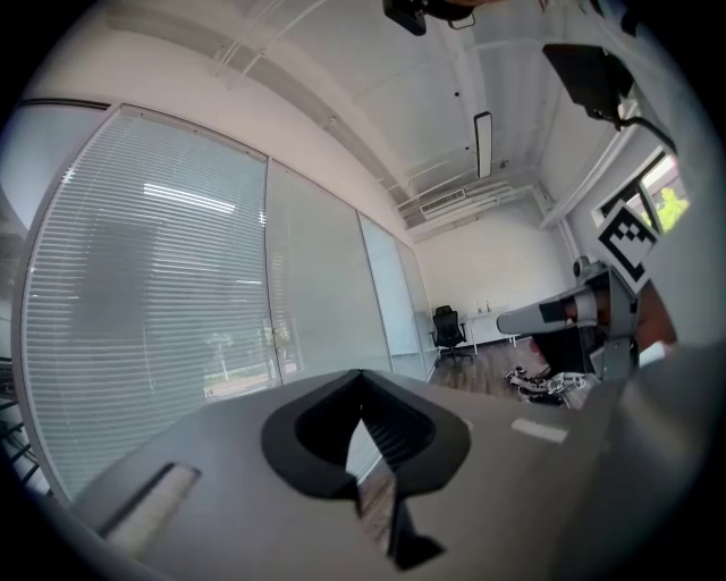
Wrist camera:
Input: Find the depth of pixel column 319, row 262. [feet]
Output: 3.5 ft, roughly.
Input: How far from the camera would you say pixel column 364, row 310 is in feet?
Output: Maybe 4.4 ft.
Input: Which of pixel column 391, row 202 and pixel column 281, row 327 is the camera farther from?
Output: Pixel column 391, row 202 is deeper.
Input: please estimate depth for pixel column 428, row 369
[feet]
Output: Depth: 7.2 ft.
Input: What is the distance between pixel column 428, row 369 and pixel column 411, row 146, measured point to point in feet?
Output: 10.3 ft
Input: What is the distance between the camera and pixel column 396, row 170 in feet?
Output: 7.5 ft or so.
